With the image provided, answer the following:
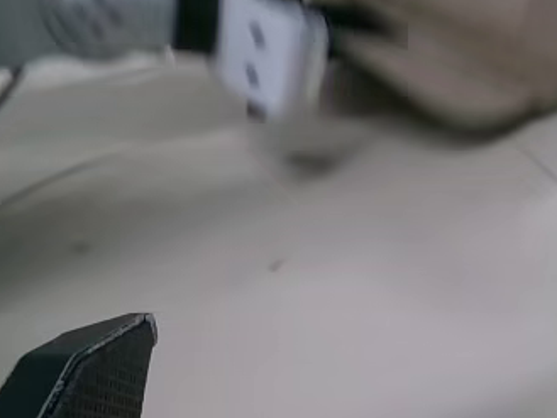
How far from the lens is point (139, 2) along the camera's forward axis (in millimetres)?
347

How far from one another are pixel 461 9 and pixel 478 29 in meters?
0.016

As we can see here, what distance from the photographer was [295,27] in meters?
0.340

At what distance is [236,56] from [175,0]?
0.135 feet

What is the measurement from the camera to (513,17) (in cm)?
41.0

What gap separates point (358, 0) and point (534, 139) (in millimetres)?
147

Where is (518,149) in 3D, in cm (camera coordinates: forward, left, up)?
(43.6, -15.6, 3.8)

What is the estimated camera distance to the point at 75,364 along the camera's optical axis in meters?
0.072

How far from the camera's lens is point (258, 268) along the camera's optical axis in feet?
1.171

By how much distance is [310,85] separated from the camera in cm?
36.2

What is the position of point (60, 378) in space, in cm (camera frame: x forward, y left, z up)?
(7.0, 2.3, -1.8)

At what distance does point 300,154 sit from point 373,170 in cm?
4.7

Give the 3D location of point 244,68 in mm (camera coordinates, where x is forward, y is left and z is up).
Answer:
(366, 18, 74)

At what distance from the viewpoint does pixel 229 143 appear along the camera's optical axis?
1.423 ft

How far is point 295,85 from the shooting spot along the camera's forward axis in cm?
35.4

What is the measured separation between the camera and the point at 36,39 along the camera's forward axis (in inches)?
13.40
